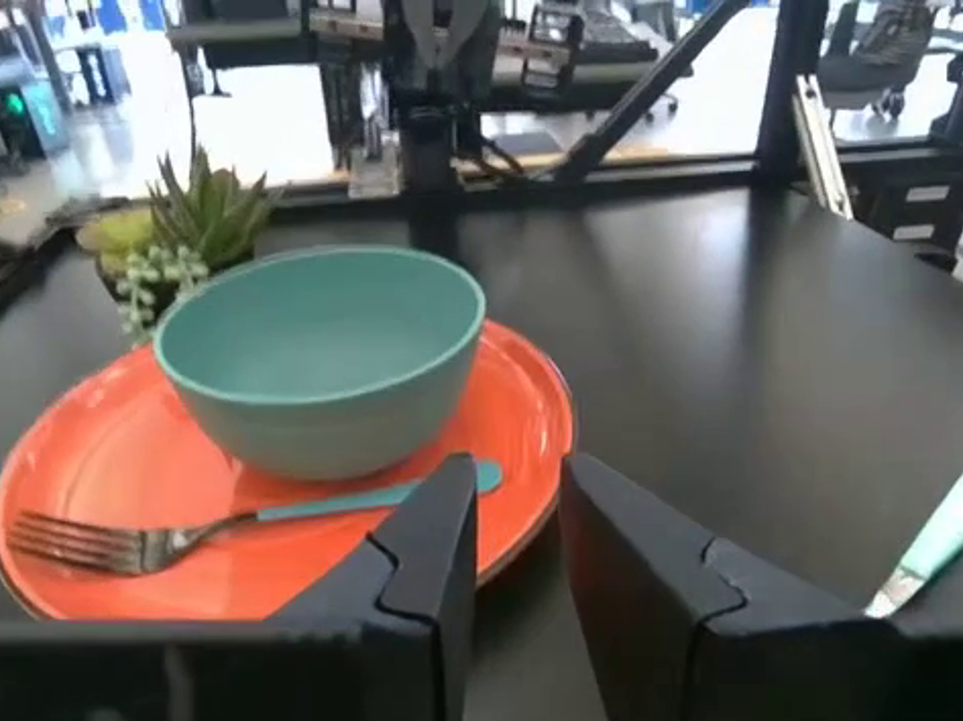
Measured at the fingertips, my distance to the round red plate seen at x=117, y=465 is 11.0 inches.
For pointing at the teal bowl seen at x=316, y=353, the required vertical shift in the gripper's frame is down.
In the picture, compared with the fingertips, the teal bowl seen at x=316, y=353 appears higher.
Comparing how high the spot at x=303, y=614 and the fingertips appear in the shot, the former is lower.
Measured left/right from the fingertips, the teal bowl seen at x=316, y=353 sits 3.6 inches to the left.
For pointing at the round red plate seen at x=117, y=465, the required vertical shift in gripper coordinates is down.
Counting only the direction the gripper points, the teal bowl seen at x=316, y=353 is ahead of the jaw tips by 9.9 inches.
